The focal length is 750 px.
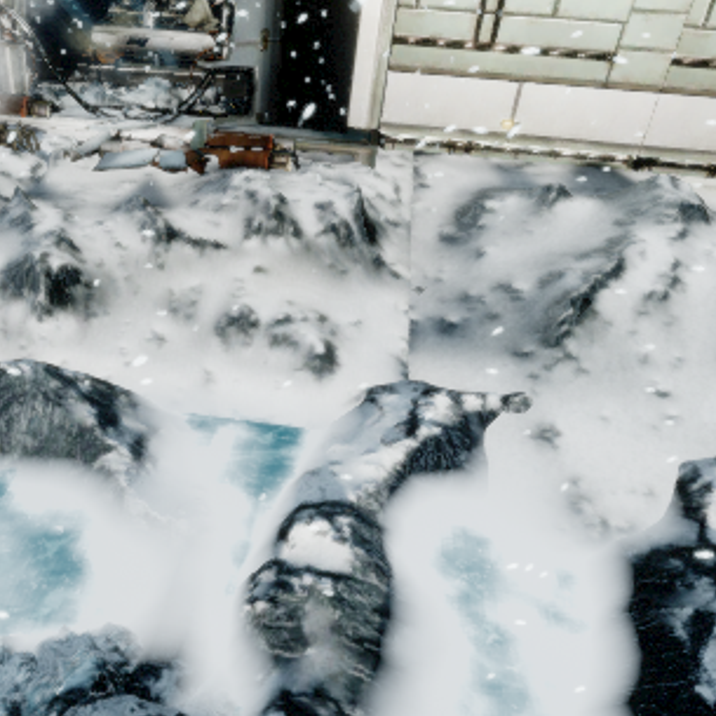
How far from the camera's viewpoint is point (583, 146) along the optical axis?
11.6m

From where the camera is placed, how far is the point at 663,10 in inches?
424

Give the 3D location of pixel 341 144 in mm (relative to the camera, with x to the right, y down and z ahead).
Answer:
(-312, -2935, 10972)

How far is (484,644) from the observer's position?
18.1 ft

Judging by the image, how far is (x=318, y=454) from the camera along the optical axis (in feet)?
22.4

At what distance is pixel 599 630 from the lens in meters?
5.64

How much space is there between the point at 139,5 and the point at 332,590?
1697 centimetres

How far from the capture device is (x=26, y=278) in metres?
7.47

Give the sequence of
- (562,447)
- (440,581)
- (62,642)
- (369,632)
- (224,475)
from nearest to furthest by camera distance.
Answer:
(62,642), (369,632), (440,581), (224,475), (562,447)

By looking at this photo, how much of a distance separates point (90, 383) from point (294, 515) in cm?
244

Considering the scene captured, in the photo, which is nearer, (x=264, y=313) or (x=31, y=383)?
(x=31, y=383)

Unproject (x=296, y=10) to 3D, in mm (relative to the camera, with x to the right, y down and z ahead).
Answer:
(-926, -4710, 10852)

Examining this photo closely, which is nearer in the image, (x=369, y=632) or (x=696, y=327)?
(x=369, y=632)

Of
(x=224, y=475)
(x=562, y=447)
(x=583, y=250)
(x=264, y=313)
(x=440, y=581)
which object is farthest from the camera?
(x=583, y=250)

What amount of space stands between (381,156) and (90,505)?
724 cm

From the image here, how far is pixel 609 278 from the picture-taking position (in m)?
8.55

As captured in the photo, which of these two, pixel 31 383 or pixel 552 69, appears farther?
pixel 552 69

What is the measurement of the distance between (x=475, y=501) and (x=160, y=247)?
4.31m

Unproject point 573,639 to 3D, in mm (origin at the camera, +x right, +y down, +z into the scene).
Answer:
(1552, 2093, 5656)

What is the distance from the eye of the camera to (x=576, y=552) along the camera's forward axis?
20.8ft

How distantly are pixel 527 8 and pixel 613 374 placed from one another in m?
5.47

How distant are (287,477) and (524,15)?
7.36m

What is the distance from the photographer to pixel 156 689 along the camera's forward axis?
173 inches
